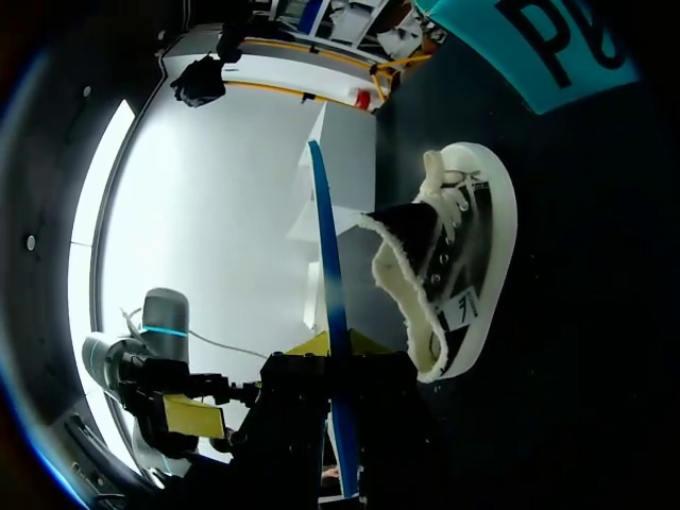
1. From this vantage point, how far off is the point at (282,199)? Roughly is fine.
165 cm.
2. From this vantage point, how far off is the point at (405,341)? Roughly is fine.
31 cm.
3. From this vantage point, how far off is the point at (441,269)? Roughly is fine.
16 cm.
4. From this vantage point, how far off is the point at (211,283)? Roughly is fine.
145 cm.
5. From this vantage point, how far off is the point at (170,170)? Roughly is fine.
134 cm.
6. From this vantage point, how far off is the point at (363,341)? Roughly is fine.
10 cm.
